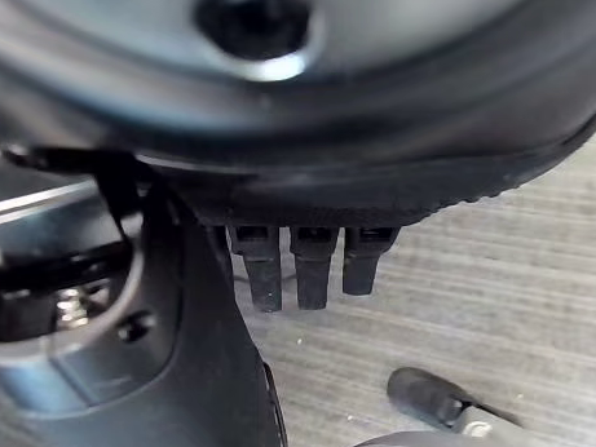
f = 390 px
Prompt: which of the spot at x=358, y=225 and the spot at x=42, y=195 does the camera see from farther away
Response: spot at x=358, y=225

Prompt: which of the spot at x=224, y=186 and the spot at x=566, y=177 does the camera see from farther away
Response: spot at x=566, y=177

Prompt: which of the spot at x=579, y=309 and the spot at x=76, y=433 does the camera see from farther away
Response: spot at x=579, y=309

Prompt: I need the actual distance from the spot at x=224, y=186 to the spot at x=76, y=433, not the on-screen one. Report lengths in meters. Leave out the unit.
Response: 0.045

